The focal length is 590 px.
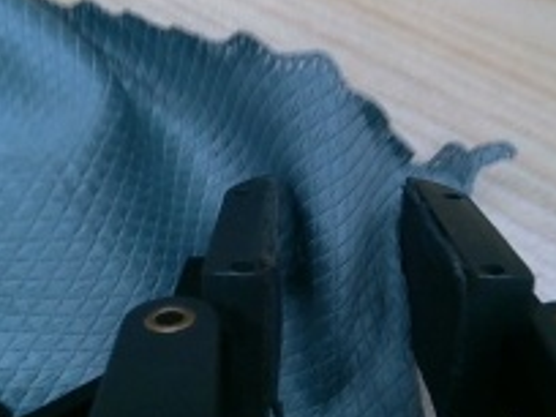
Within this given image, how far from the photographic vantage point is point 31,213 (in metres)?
0.099

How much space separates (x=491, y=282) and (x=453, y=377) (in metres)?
0.014

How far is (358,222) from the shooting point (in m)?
0.098

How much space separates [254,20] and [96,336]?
8.0 centimetres

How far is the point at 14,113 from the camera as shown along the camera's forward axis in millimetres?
111

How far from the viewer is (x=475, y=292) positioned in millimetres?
71

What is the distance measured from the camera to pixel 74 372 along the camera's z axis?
0.090 m

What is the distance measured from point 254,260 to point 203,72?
0.055 m

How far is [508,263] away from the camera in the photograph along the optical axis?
0.074m

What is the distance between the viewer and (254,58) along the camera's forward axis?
0.119 m

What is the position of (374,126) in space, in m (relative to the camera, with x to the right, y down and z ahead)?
(0.018, -0.015, 0.111)

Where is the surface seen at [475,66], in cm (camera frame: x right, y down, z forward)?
(4.4, -3.2, 13.2)

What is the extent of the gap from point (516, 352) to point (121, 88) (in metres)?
0.083

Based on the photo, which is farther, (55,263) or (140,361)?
(55,263)

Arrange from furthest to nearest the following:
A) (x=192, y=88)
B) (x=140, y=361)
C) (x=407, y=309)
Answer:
(x=192, y=88) → (x=407, y=309) → (x=140, y=361)

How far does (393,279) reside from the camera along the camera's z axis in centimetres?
9.5

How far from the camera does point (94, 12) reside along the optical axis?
137 millimetres

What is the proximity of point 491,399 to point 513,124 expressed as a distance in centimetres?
7.1

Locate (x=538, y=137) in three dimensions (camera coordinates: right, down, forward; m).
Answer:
(0.056, -0.015, 0.125)

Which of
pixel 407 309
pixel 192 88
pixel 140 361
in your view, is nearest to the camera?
pixel 140 361

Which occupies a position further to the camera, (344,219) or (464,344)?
(344,219)

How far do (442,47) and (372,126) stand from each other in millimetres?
38
